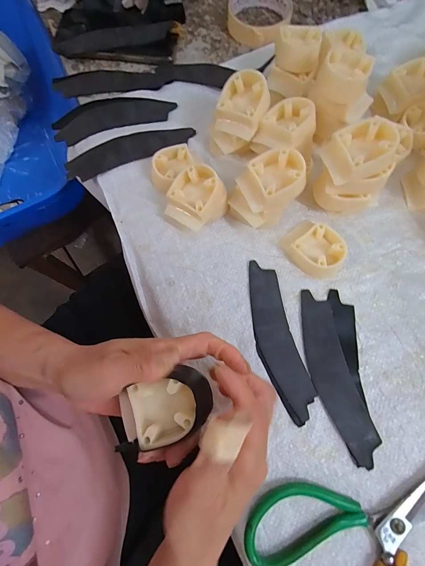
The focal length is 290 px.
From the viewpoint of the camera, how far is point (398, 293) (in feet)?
0.985

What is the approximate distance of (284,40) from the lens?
0.317m

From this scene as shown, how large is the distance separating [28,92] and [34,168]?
170 mm

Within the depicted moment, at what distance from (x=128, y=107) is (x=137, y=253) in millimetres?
194

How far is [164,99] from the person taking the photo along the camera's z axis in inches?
14.53

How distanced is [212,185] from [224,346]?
0.161m

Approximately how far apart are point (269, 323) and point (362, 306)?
3.81 inches

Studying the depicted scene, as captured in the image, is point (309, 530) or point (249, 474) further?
point (309, 530)

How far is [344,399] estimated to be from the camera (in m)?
0.268

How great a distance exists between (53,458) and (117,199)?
0.259 meters

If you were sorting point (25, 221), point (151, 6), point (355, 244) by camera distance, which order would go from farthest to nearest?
1. point (25, 221)
2. point (151, 6)
3. point (355, 244)

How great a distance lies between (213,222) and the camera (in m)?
0.324

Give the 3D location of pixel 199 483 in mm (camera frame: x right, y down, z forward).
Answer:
(-7, 113, 164)

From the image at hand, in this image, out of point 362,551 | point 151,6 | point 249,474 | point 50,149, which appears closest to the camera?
point 249,474

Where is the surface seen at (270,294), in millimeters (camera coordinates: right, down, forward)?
(60, 12, 300)

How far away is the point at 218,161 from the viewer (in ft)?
1.140

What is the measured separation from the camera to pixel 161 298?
300 millimetres

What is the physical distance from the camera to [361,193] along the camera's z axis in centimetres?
29.2

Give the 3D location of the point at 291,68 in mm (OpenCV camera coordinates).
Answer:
(89, -244, 331)

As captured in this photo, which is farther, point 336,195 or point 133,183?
point 133,183

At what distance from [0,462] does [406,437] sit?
12.68 inches

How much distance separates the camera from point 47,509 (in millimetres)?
220
